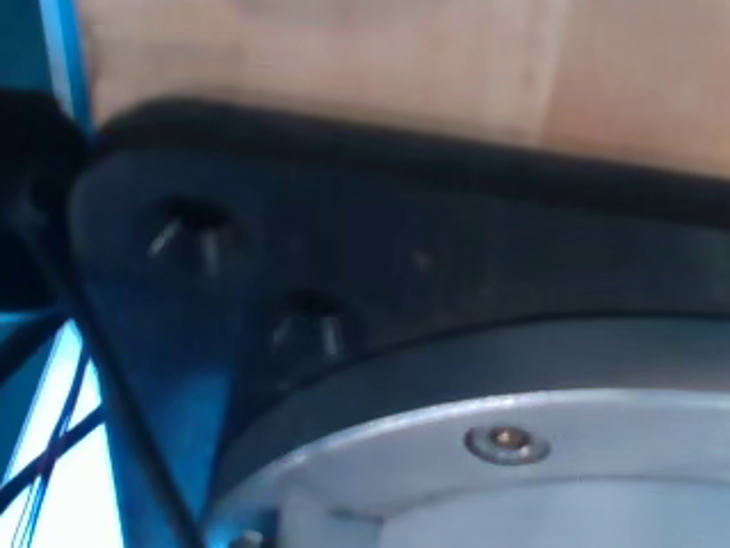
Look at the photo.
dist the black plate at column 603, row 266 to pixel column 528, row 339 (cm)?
Approx. 1.1 cm.

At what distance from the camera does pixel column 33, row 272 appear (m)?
Approx. 0.141 m.

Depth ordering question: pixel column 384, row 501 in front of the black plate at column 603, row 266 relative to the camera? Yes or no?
No.

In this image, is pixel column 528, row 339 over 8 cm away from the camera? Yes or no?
Yes.

